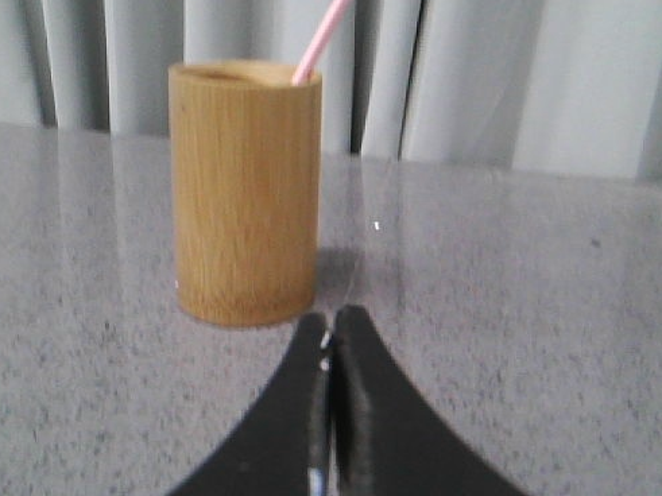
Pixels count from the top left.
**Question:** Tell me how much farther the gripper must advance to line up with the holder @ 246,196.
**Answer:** Approximately 21 cm

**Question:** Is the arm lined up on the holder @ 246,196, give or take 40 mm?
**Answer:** No

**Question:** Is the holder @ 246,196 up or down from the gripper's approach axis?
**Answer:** Down

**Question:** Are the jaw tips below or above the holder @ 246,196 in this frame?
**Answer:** Below

